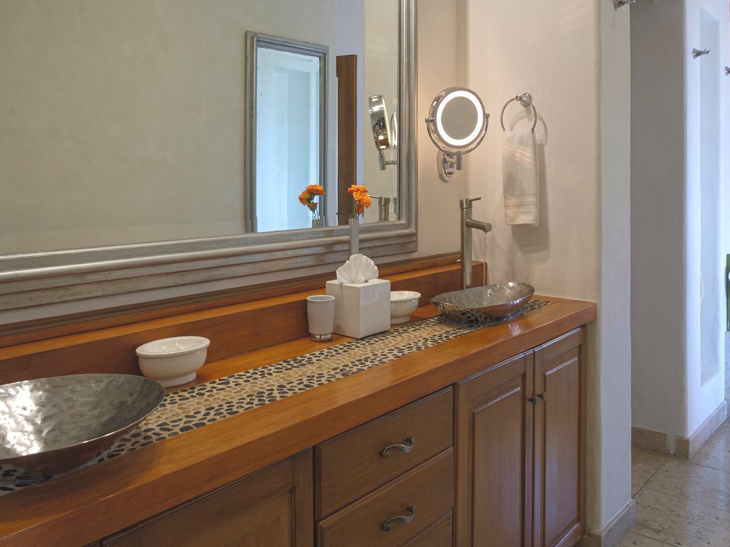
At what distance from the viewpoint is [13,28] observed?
1237 millimetres

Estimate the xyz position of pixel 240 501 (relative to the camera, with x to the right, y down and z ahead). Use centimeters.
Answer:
(-21, 38, 107)

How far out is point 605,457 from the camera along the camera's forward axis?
2256 mm

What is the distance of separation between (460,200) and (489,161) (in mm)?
201

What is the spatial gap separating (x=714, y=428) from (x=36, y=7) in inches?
141

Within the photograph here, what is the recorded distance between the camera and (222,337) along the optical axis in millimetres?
1566

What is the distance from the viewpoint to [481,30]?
236 cm

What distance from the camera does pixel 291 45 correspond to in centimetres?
178

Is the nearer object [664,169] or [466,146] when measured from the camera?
[466,146]

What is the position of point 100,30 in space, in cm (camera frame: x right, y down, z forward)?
(-59, -54, 137)

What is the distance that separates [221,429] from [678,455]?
271cm

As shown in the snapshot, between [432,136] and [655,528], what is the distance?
5.57ft

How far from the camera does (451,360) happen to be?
1.53 metres

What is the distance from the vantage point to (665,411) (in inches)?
123

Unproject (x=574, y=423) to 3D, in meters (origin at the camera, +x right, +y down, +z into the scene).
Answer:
(0.69, 0.50, 2.15)

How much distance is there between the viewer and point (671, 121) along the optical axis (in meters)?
2.95

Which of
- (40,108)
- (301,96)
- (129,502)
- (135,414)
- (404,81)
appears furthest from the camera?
(404,81)

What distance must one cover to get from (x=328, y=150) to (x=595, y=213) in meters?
0.94

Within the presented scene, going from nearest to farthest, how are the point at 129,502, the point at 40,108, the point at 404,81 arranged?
the point at 129,502 → the point at 40,108 → the point at 404,81

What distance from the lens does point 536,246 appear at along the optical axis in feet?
7.62

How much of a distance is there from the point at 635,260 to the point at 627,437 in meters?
1.03

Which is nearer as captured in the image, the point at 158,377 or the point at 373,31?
the point at 158,377

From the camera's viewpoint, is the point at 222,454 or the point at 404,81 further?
the point at 404,81
